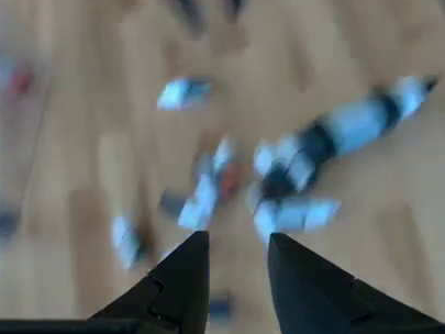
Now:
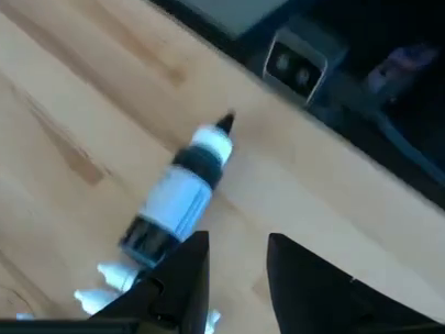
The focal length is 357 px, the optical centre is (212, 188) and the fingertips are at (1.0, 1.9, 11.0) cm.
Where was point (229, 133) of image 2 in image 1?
[428, 91]
